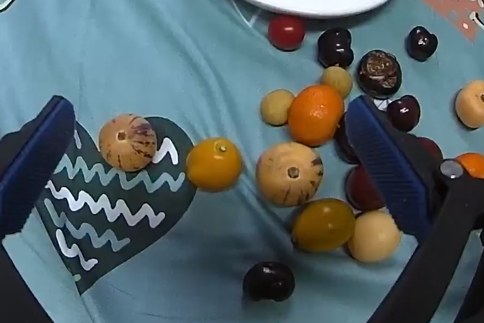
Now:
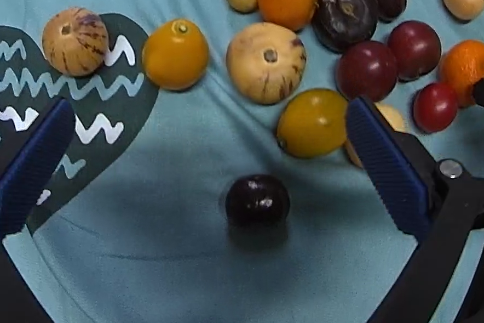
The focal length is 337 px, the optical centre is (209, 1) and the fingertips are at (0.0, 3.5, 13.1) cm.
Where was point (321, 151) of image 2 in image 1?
[326, 248]
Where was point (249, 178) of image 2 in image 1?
[264, 265]
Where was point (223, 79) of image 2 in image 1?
[251, 183]
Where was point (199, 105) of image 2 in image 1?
[230, 203]
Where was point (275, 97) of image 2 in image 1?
[293, 203]
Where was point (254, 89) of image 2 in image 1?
[277, 197]
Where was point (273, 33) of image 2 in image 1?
[298, 152]
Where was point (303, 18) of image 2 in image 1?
[325, 138]
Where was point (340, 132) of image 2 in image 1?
[344, 236]
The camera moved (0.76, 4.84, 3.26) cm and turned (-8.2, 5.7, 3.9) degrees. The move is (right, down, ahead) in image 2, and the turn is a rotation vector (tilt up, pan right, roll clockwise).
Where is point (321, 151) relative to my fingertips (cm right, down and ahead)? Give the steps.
Same point in image 1: (326, 248)
Lens distortion: too large to triangulate
Depth ≈ 15.5 cm
Right of the camera ≈ 5.8 cm
Down from the camera ≈ 7.7 cm
Offset = (right, down, depth) − fingertips = (5.8, 7.7, 15.5) − (0.0, 3.5, 13.1) = (5.8, 4.2, 2.4) cm
If I closed now, would that point be between the fingertips? no
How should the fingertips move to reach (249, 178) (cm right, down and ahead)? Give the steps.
Same point in image 1: (264, 265)
Lens distortion: too large to triangulate
Depth ≈ 15.5 cm
Right of the camera ≈ 2.1 cm
Down from the camera ≈ 9.1 cm
Offset = (right, down, depth) − fingertips = (2.1, 9.1, 15.5) − (0.0, 3.5, 13.1) = (2.1, 5.6, 2.4) cm
If I closed now, would that point be between the fingertips? no
